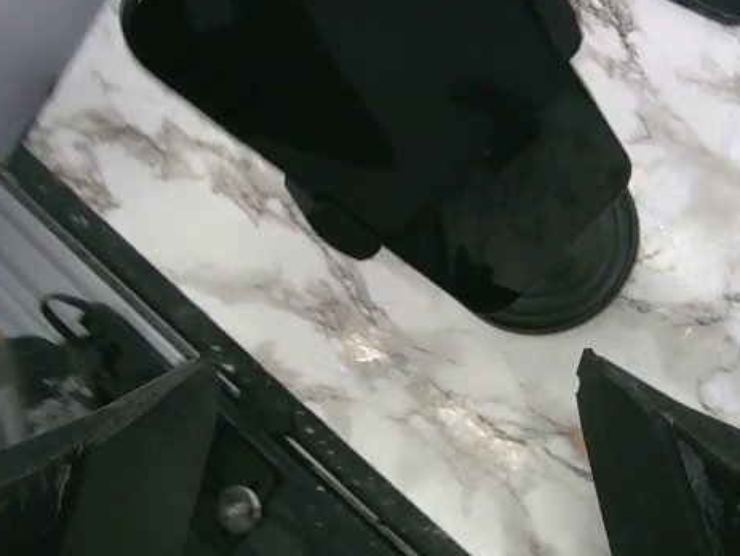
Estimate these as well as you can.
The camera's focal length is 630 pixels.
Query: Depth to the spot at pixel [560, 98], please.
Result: Roughly 16.9 cm
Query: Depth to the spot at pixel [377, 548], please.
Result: Roughly 37.6 cm
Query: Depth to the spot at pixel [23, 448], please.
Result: Roughly 9.8 cm
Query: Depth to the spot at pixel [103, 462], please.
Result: Roughly 9.9 cm
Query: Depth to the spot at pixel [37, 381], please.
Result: Roughly 32.9 cm
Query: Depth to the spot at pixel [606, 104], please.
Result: Roughly 34.6 cm
